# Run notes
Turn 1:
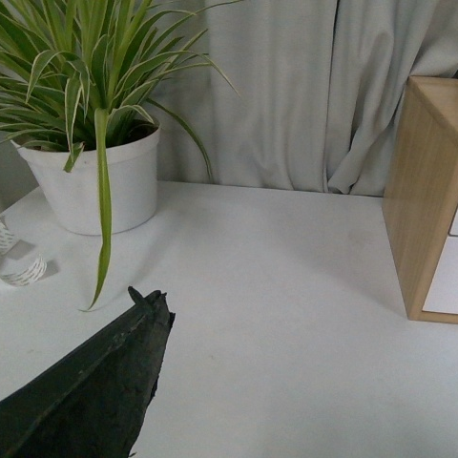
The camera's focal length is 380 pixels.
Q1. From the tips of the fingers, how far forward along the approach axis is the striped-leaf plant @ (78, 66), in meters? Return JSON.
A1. {"estimate_m": 0.283}

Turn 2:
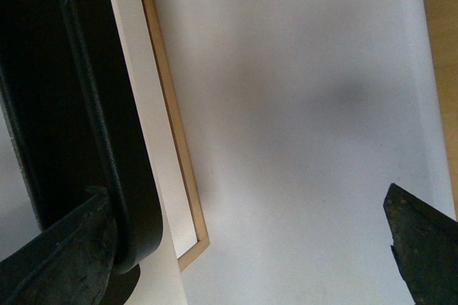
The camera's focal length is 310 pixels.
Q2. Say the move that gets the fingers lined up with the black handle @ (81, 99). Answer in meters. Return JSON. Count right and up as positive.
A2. {"right_m": -0.050, "up_m": 0.035}

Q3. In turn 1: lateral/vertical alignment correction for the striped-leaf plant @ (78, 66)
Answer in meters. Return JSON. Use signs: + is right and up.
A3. {"right_m": -0.191, "up_m": 0.031}

